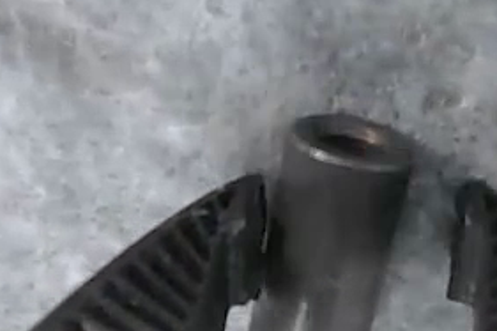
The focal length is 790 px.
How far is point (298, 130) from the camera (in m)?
0.113
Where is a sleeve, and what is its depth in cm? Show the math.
Pixel: (328, 254)
Endpoints: (268, 232), (388, 263)
Size in the image = sqrt((388 - 268)^2 + (263 - 232)^2) = 124 px
Physical size: about 1.8 cm
Depth = focal length * physical size / size in the image = 790 * 1.8 / 124 = 11.5 cm
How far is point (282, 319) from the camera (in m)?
0.114
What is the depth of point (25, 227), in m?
0.124
